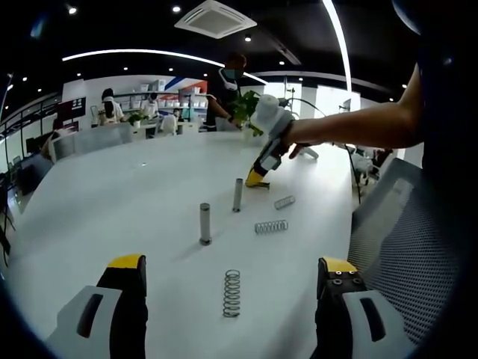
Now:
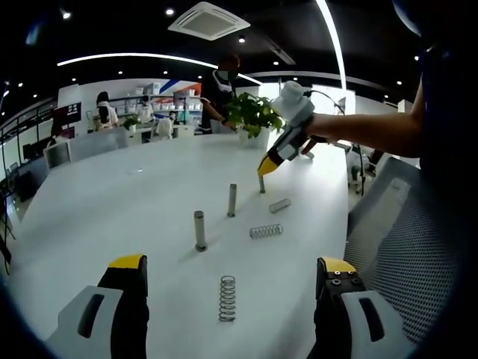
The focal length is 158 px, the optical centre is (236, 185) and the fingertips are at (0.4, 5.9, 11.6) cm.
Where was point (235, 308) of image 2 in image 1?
[239, 303]
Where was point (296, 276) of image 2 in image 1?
[299, 272]
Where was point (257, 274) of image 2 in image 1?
[261, 270]
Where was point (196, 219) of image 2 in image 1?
[202, 211]
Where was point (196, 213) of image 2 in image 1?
[202, 205]
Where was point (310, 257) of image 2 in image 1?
[311, 256]
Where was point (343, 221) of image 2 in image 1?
[346, 220]
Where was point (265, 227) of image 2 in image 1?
[270, 223]
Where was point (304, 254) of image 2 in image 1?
[306, 252]
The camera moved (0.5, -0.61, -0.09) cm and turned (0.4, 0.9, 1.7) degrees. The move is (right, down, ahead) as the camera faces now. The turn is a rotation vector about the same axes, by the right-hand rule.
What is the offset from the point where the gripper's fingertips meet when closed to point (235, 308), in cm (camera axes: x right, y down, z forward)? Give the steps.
Match in image 1: (239, 303)
Lens distortion: too large to triangulate
Depth by eye ≈ 12.4 cm
Right of the camera ≈ -0.2 cm
Down from the camera ≈ 12.4 cm
Offset = (right, down, depth) - fingertips = (-0.2, 12.4, 12.4) - (0.4, 5.9, 11.6) = (-0.6, 6.5, 0.8) cm
Between the fingers? no
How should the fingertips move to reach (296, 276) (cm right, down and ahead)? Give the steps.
Match in image 1: (299, 272)
Lens distortion: too large to triangulate
Depth by eye ≈ 16.2 cm
Right of the camera ≈ 7.3 cm
Down from the camera ≈ 11.2 cm
Offset = (right, down, depth) - fingertips = (7.3, 11.2, 16.2) - (0.4, 5.9, 11.6) = (6.9, 5.3, 4.6) cm
Between the fingers? no
